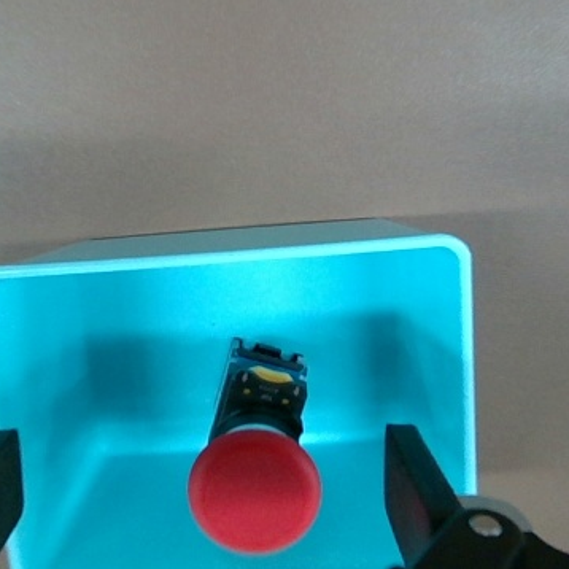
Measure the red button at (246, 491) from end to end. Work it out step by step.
Physical size ≈ 3.7 cm
Edge pixels: (189, 491), (320, 491)
Size in pixels = 320 - 189 = 131 px
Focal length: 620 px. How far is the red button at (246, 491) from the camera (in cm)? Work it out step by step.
Depth = focal length * physical size / size in pixels = 620 * 3.7 / 131 = 17.5 cm
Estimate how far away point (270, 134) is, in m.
0.237
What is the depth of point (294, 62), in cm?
23.3
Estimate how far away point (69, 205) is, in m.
0.243
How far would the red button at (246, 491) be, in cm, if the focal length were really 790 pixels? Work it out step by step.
Depth = focal length * physical size / size in pixels = 790 * 3.7 / 131 = 22.3 cm
